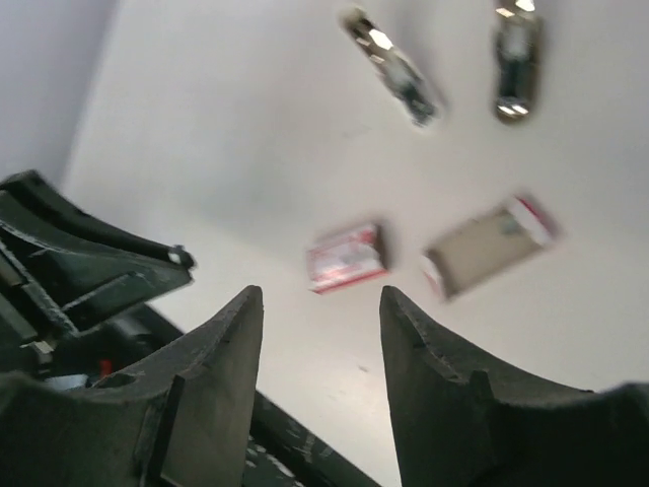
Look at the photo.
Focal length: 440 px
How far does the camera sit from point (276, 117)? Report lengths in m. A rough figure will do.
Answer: Seen from the camera, point (276, 117) lies at a depth of 0.42 meters.
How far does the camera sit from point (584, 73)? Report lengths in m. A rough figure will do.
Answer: Seen from the camera, point (584, 73) lies at a depth of 0.27 meters.
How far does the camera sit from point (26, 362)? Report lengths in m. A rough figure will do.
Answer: Seen from the camera, point (26, 362) lies at a depth of 0.44 meters.
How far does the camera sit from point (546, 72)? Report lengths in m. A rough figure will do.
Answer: Seen from the camera, point (546, 72) lies at a depth of 0.28 meters.
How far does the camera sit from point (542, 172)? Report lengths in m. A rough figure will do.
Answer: Seen from the camera, point (542, 172) lies at a depth of 0.28 meters.
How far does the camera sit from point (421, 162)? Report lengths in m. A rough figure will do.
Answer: Seen from the camera, point (421, 162) lies at a depth of 0.33 meters.
